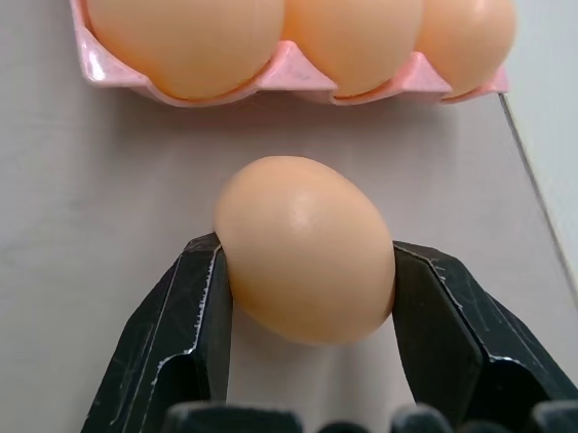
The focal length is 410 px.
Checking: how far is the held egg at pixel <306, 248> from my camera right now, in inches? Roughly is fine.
3 inches.
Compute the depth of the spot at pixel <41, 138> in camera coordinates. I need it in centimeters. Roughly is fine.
9 centimeters.
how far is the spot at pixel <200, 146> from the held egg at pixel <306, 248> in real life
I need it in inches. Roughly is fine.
2 inches.
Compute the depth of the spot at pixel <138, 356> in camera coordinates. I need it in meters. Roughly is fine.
0.06 meters.
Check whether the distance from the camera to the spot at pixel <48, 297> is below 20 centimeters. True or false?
True.
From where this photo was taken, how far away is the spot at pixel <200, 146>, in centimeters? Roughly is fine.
11 centimeters.
